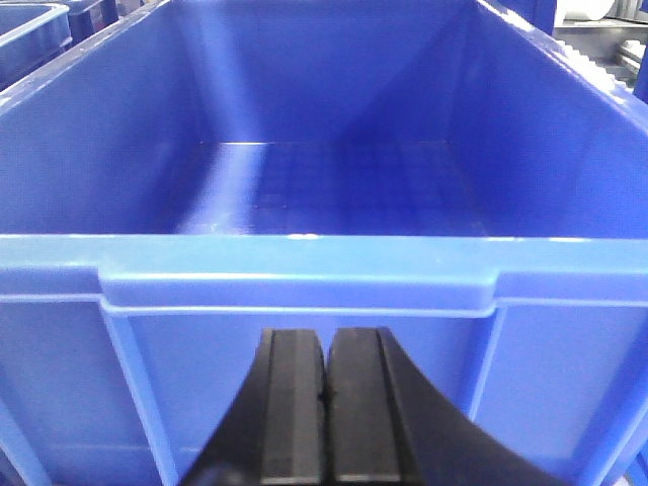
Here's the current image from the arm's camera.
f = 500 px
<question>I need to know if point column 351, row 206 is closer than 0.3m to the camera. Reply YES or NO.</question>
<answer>NO.</answer>
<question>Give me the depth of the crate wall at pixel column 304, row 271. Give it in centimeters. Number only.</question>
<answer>15.5</answer>
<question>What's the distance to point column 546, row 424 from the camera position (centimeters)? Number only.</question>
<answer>21.9</answer>
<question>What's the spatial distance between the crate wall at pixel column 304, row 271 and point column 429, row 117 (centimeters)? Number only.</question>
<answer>46.1</answer>
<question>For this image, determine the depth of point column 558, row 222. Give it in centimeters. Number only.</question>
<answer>31.7</answer>
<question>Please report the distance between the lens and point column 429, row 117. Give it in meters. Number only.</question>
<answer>0.575</answer>
